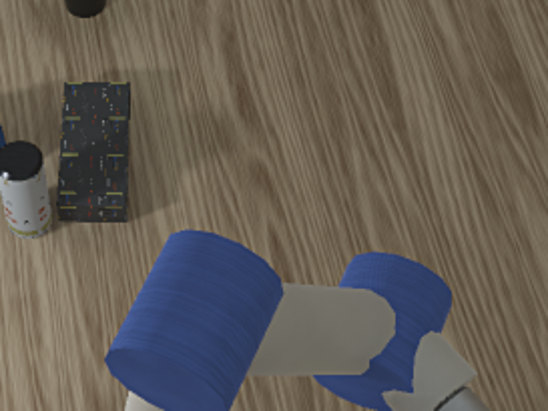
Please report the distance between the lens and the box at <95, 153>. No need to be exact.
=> 1.3m.
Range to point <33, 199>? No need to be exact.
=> 1.2m.
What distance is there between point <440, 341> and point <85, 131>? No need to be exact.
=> 0.6m.
